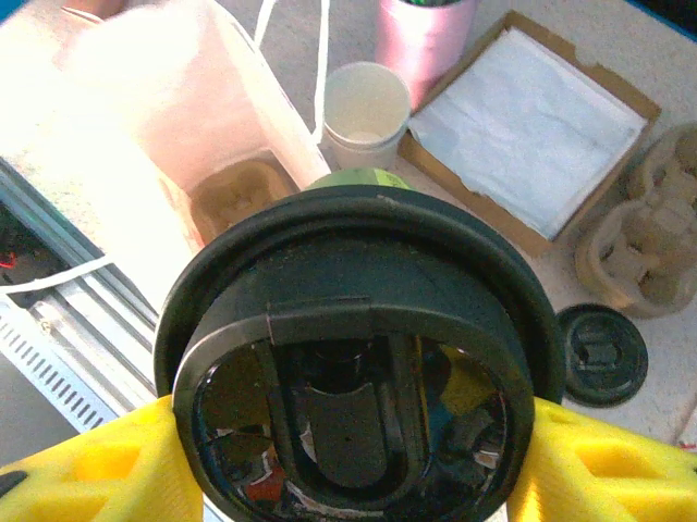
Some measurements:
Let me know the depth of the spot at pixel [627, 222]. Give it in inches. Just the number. 17.0
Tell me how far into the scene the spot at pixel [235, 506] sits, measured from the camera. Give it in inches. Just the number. 3.5
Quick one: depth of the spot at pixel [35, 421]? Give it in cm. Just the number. 46.7
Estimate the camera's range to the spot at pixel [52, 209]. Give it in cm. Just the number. 52.4
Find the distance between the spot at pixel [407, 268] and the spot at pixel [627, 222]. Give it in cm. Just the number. 45.3
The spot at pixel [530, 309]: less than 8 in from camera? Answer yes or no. yes
